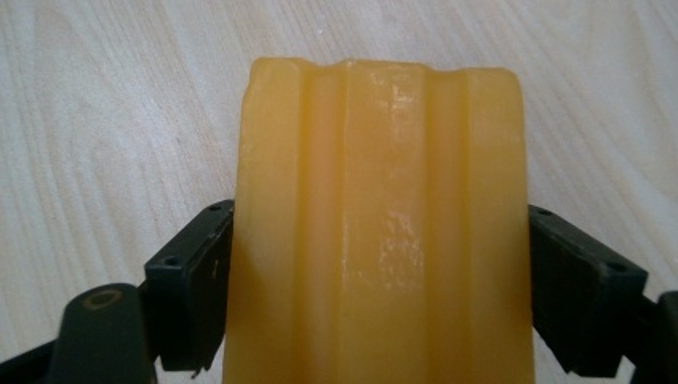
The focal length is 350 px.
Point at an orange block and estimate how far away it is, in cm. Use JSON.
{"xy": [379, 287], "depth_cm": 6.9}
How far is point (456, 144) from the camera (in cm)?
7.4
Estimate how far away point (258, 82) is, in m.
0.08
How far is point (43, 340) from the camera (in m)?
0.10
